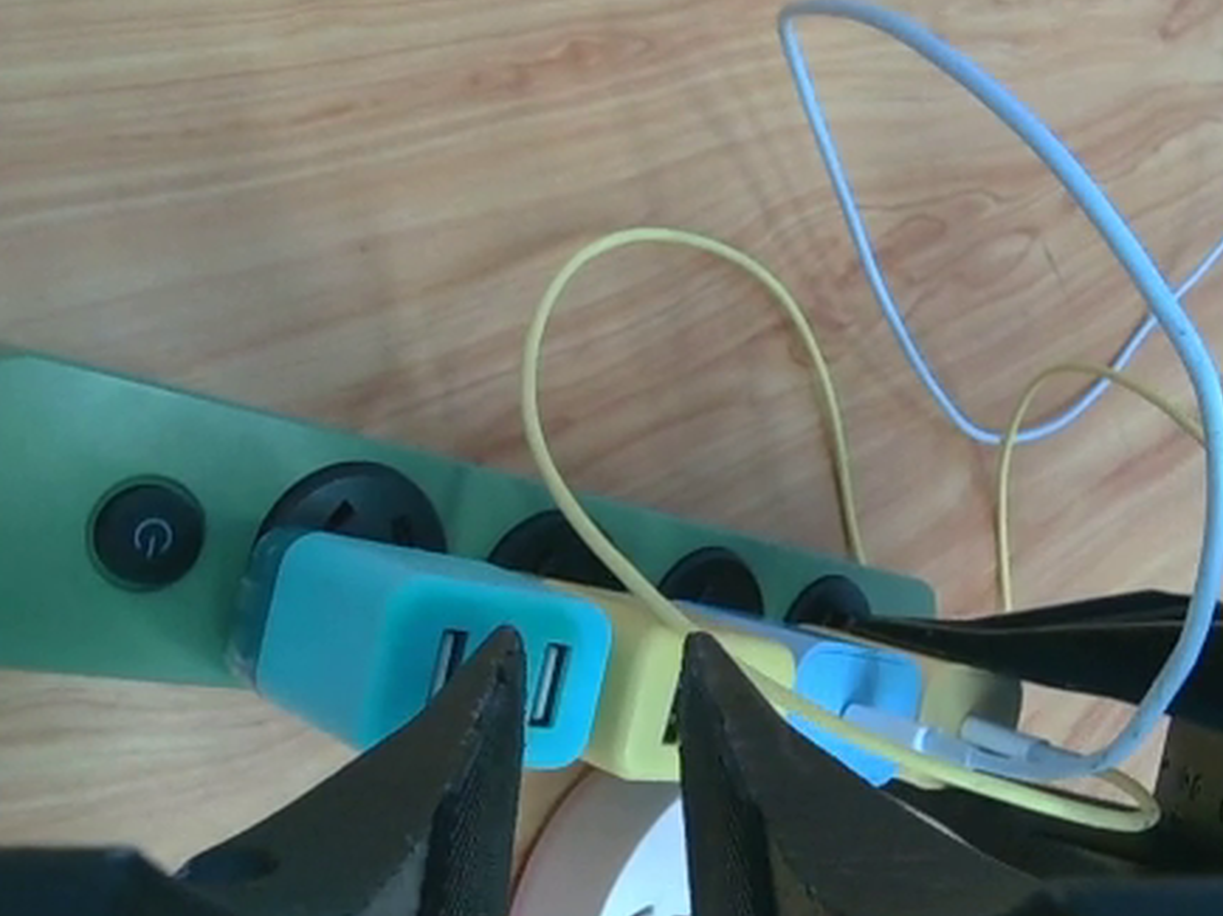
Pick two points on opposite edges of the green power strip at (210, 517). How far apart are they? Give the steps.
True span ≈ 4.3 cm
Endpoints: (170, 681), (238, 408)
Span in the image = √((238 - 170)² + (681 - 408)²) = 281 px
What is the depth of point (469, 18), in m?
0.22
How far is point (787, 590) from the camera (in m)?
0.26
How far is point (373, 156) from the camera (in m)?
0.21
